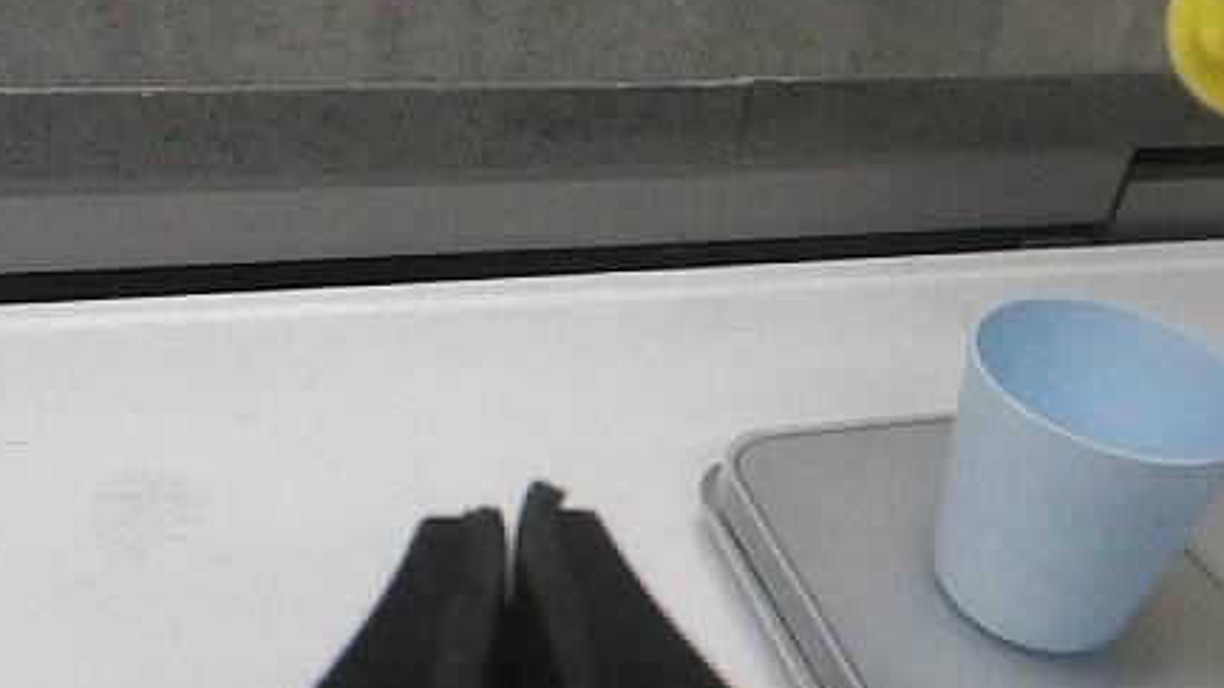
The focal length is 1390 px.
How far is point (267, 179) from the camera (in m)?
0.57
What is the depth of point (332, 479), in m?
0.50
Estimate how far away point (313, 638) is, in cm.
43.4
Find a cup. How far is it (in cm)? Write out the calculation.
Location: (1075, 394)
Opposite edges: (966, 616), (1158, 318)
Apparent size = √((1158 − 966)² + (616 − 318)²) = 354 px
Real size ≈ 10.2 cm
Distance = focal length × real size / apparent size = 1390 × 10.2 / 354 = 40.1 cm
